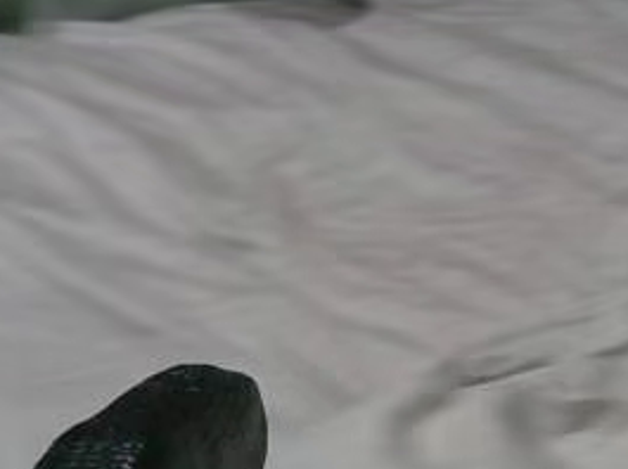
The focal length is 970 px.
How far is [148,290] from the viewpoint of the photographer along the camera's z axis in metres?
0.659

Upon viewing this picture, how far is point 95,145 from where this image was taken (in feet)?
2.812

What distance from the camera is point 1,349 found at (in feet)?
2.050

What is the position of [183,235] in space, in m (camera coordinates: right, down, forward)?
(-0.092, 0.002, 0.723)

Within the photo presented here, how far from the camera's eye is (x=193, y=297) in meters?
0.647

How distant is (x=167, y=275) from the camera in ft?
2.210

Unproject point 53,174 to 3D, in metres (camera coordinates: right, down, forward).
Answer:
(-0.207, -0.047, 0.828)

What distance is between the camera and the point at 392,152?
0.803 metres

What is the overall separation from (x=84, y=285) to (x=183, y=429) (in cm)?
60.7

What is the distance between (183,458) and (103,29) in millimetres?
1040

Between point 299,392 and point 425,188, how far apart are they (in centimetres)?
25.9

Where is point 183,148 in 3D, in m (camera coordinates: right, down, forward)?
(-0.107, -0.071, 0.845)

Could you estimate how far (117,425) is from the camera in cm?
8.3

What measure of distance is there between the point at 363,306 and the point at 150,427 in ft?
1.739

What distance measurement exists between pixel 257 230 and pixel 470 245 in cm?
15.8

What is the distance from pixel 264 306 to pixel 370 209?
14.7 centimetres

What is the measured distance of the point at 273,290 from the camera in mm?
641

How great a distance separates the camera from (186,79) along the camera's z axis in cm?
95.6
